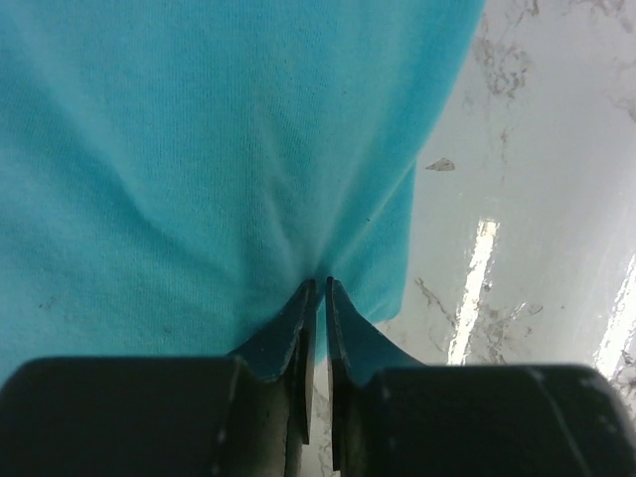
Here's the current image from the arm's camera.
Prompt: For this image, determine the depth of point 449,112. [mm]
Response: 161 mm

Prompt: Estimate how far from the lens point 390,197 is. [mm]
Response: 169 mm

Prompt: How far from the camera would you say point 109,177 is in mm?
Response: 159 mm

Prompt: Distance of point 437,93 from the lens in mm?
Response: 158 mm

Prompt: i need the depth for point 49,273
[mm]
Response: 173 mm

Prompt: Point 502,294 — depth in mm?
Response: 183 mm

